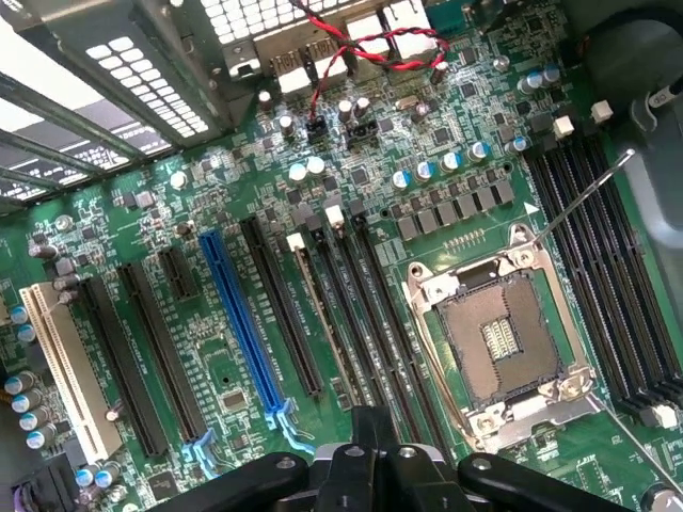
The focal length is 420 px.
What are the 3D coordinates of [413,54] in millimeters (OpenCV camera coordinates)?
(32, -89, 181)

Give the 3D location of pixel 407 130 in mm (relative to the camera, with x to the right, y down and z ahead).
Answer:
(33, -66, 211)

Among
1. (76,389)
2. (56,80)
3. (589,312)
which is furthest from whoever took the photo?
(589,312)

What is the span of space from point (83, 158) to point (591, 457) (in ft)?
0.942

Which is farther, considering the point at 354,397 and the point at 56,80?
the point at 354,397

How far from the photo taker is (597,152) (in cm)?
21.1

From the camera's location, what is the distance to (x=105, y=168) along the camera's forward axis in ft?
0.644

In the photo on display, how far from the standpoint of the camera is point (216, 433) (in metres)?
0.208

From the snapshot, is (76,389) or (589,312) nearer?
(76,389)

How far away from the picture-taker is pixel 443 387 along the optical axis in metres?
0.210

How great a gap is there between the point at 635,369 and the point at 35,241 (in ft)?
1.008

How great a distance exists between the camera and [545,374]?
213 mm

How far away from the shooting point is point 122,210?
0.205m

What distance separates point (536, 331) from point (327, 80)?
162 mm

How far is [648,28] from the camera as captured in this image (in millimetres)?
176

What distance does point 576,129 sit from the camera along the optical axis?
0.650ft

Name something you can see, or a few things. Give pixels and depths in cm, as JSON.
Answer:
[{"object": "open processor socket", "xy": [502, 336], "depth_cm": 21.4}]

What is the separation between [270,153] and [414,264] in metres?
0.090
